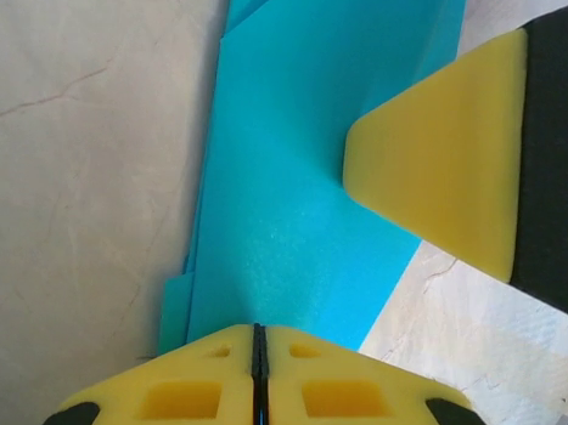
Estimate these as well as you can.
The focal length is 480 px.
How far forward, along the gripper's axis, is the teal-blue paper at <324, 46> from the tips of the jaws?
3.5cm.
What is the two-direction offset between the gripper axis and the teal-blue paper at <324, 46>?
Right by 1.4cm, up by 5.1cm.
